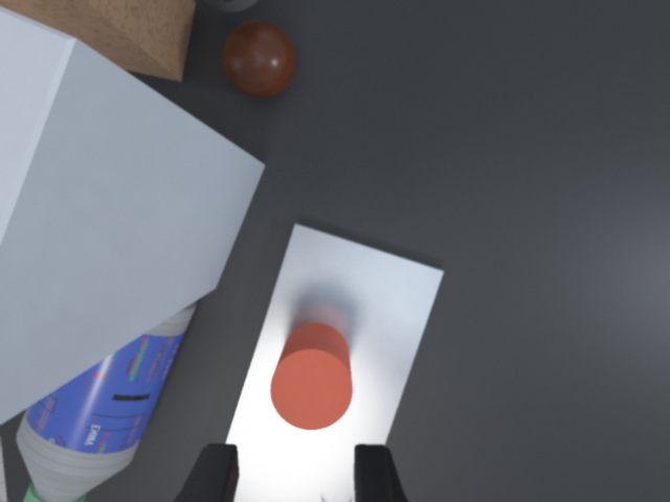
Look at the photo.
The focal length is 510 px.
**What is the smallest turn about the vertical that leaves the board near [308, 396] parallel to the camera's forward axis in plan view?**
17 deg

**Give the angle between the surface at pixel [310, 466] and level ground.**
0 deg

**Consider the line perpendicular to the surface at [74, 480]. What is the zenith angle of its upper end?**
41 deg

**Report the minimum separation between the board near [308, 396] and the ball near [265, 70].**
7.2 cm

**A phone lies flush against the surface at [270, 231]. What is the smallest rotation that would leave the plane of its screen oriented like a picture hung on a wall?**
90 deg

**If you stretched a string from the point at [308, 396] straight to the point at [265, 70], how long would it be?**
16.6 cm

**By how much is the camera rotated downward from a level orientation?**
86 deg

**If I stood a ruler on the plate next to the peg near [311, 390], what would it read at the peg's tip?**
5.8 cm

